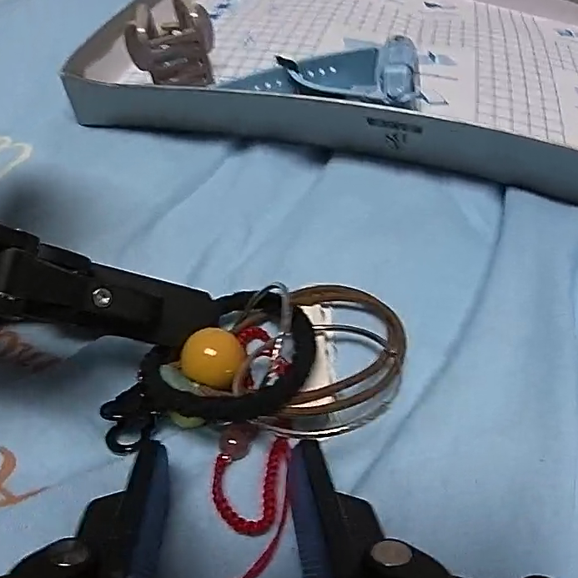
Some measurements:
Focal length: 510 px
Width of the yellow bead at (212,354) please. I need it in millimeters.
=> 17mm
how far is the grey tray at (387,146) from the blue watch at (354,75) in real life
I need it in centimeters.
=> 5cm
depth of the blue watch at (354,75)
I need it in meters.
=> 0.23m
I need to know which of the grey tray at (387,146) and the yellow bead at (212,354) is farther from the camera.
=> the grey tray
